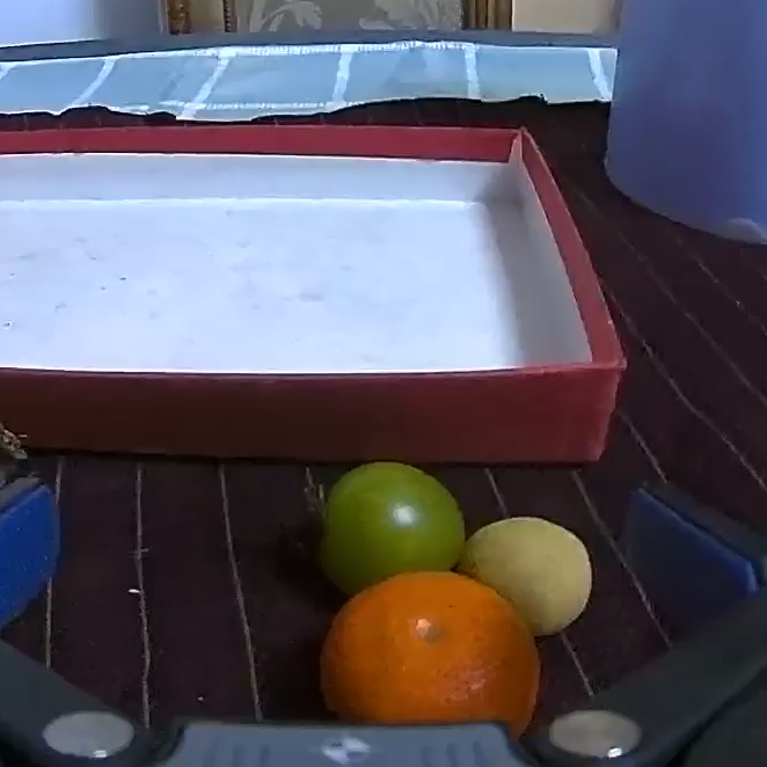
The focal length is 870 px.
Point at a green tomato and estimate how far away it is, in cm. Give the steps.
Position in the image: (392, 521)
Endpoints: (321, 538), (457, 504)
Size in the image = sqrt((457 - 321)^2 + (538 - 504)^2) = 140 px
Actual size ≈ 3.2 cm
Distance = focal length * actual size / size in the image = 870 * 3.2 / 140 = 19.9 cm
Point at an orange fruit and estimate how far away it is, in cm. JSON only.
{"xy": [424, 647], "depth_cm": 15.2}
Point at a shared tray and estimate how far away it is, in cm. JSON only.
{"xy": [308, 291], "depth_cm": 32.3}
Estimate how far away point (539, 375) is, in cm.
21.7
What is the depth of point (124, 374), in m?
0.223
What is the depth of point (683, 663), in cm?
6.4
